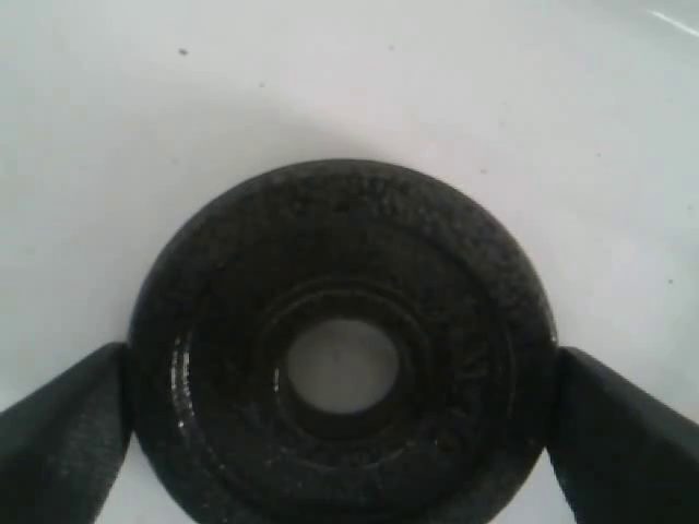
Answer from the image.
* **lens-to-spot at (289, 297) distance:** 4.1 inches
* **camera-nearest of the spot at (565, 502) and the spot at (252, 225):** the spot at (252, 225)
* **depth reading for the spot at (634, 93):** 4.4 inches
